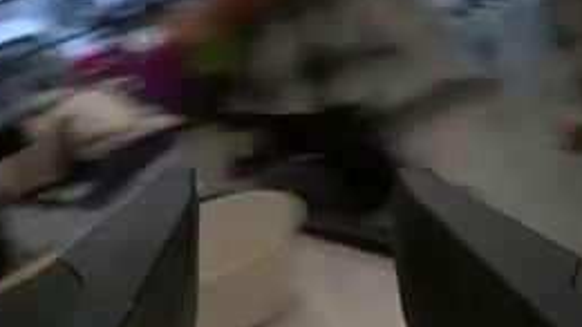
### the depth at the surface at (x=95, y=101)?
roughly 277 centimetres

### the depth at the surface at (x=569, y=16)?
roughly 371 centimetres

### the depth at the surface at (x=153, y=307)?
roughly 8 centimetres

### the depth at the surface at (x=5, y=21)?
roughly 449 centimetres

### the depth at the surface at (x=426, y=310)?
roughly 10 centimetres

